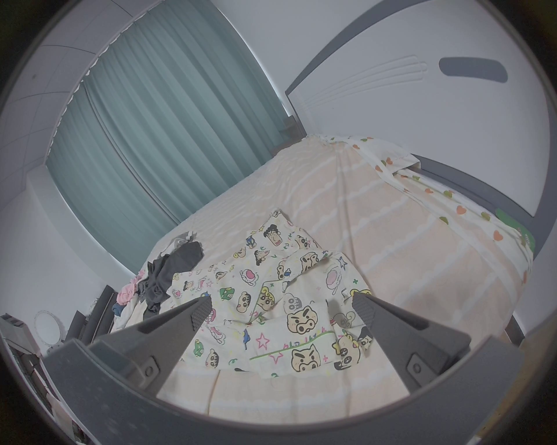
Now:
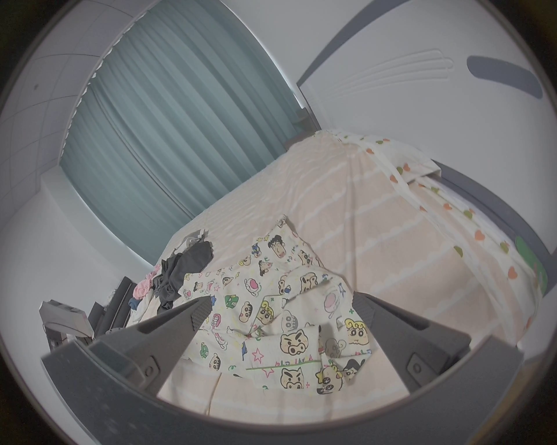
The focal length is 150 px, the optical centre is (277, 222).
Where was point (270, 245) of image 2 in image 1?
[265, 234]
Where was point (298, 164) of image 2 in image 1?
[288, 163]
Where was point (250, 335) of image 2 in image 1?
[250, 323]
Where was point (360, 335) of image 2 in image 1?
hidden
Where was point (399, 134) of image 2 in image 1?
[381, 134]
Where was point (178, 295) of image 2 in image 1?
[167, 296]
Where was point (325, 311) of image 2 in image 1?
[328, 288]
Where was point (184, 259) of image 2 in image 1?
[172, 259]
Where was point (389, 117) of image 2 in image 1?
[372, 119]
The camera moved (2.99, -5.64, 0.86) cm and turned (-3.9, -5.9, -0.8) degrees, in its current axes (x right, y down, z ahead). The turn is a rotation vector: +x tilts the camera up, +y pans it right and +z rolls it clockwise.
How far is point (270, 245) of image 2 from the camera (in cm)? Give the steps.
In image 1: (265, 234)
Lens distortion: small
Without the rotation = (265, 234) rotated by (3.9, 5.9, 0.8) degrees = (280, 224)
Parallax in y = 224 - 245 = -21 px
Pixels from centre = 224 - 222 = 2 px
Depth = (focal length * move down - pixels from centre * move ahead) / parallax = (150 * (-5.64) - 2 * 0.86) / (-21) = (-846 - 1.72) / (-21) = -847.72 / (-21) = 40.4 cm
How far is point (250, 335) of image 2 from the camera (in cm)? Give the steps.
In image 1: (250, 323)
Lens distortion: too large to triangulate
Depth: about 27.1 cm
